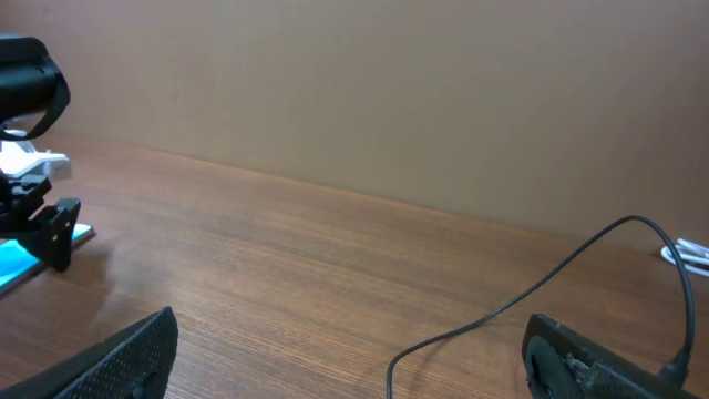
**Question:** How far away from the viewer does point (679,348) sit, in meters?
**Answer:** 0.367 meters.

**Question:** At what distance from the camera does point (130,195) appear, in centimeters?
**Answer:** 55.5 centimeters.

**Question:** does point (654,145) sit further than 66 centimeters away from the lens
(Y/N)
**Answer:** N.

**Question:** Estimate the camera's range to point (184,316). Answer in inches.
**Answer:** 13.5 inches.

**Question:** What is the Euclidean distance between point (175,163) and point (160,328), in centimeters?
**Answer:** 68.0 centimeters.

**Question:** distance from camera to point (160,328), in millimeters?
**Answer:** 87 millimeters.

